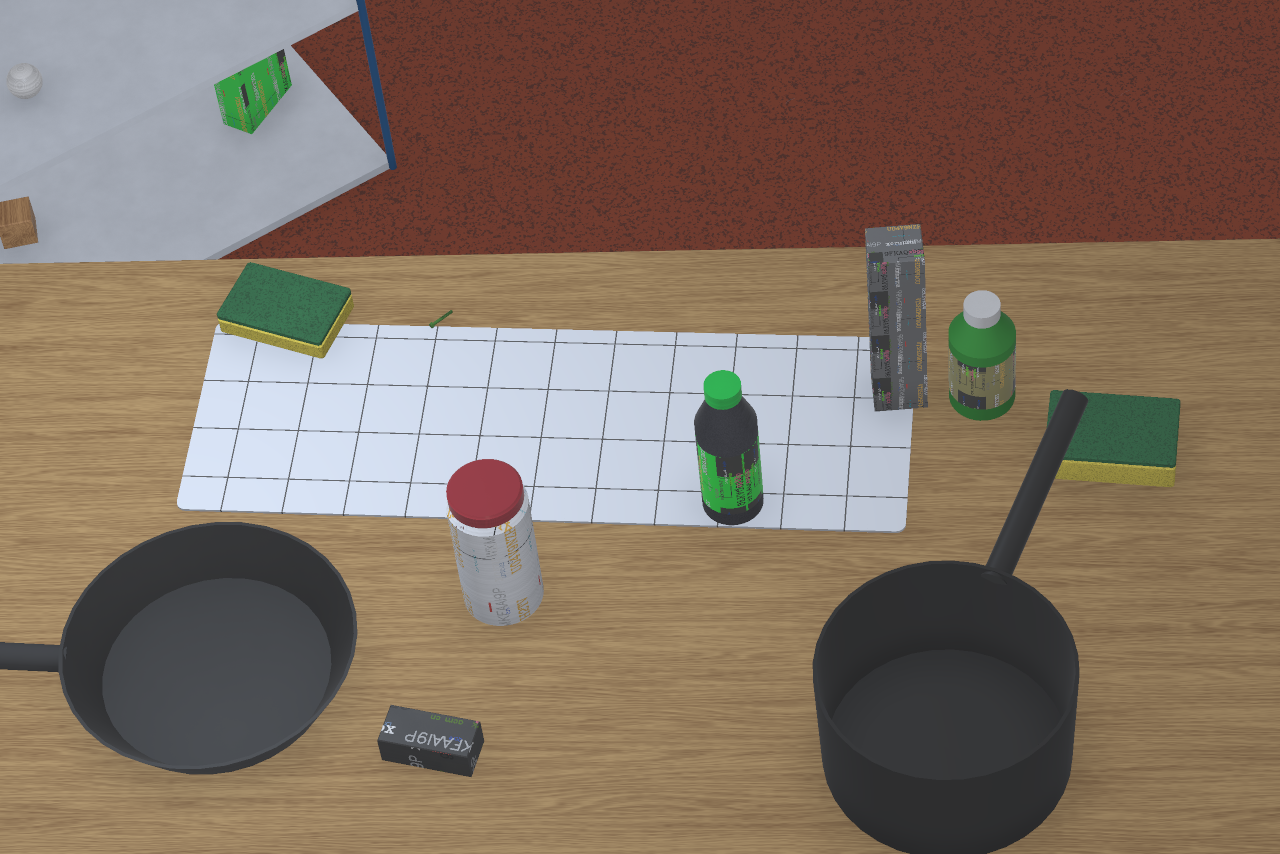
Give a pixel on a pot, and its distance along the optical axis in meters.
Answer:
[953,690], 2.724 meters

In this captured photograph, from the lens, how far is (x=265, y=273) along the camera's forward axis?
9.923ft

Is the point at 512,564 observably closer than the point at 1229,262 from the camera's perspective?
Yes

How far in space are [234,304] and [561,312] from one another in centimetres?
28.3

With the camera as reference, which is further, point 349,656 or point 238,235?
point 238,235

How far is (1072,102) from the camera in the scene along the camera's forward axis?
161.80 inches

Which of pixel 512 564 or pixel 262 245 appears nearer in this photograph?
pixel 512 564

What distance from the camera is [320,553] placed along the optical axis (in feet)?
9.20

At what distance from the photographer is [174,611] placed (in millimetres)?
2831

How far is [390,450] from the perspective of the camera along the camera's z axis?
2921mm

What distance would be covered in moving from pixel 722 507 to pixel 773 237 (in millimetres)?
1223

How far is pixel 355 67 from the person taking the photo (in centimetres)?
423.9

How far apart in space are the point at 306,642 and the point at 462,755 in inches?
7.47

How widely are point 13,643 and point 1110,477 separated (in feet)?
2.94

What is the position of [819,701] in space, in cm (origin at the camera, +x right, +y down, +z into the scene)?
(13.4, 20.5, 259.4)

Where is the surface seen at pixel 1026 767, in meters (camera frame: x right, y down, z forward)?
(0.285, 0.251, 2.560)

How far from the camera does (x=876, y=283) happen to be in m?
2.78

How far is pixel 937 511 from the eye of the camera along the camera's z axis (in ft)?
9.32
